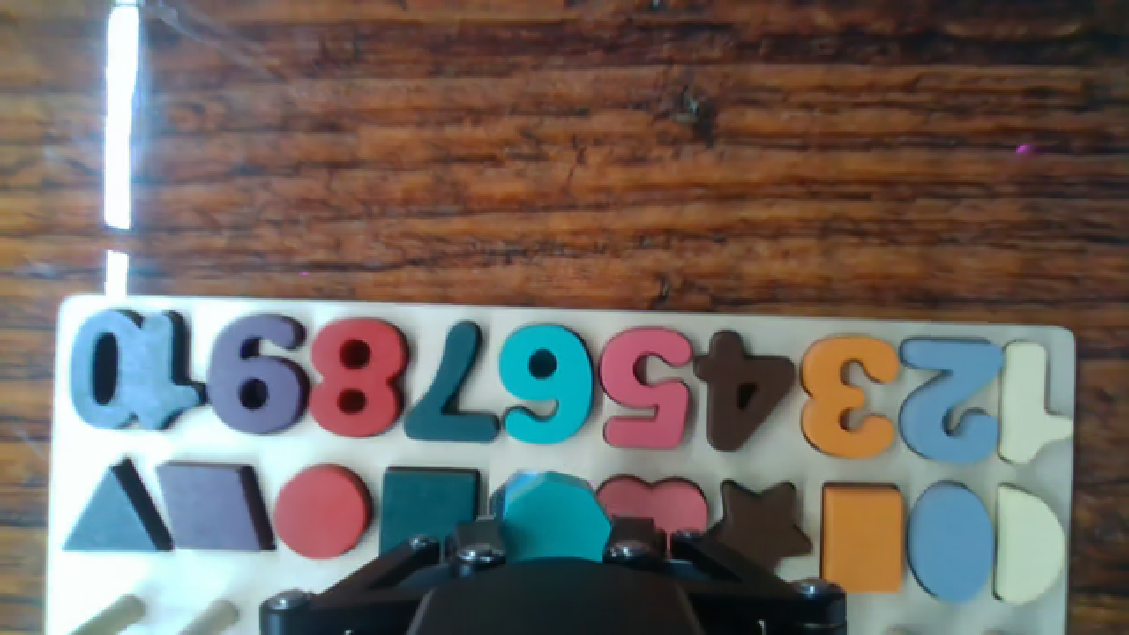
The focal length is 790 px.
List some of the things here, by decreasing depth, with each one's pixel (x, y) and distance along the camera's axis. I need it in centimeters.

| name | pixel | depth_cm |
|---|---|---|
| wooden puzzle board | [175, 586] | 31.6 |
| red circle block | [366, 401] | 31.4 |
| colorful number block | [251, 392] | 31.3 |
| dark teal triangle block | [120, 515] | 31.0 |
| purple parallelogram block | [219, 507] | 31.0 |
| colorful number block | [126, 367] | 31.0 |
| red circle block | [325, 510] | 30.9 |
| colorful number block | [436, 417] | 30.8 |
| brown star block | [743, 388] | 30.7 |
| pink heart block | [672, 503] | 30.7 |
| dark green square block | [415, 501] | 30.7 |
| brown star block | [762, 528] | 30.7 |
| colorful number block | [623, 357] | 30.7 |
| colorful number block | [822, 418] | 30.6 |
| blue oval block | [951, 544] | 30.5 |
| orange square block | [863, 549] | 30.5 |

